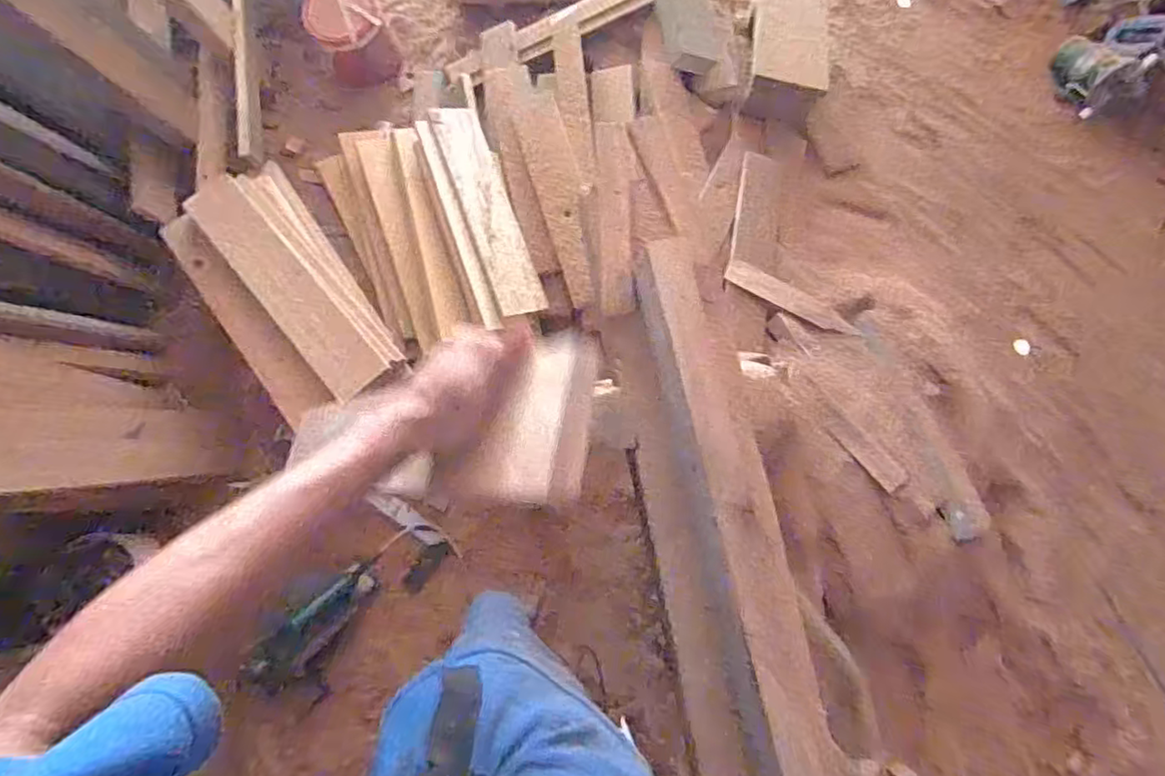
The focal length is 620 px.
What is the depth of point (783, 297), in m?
1.518
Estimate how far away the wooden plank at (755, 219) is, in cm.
158.9
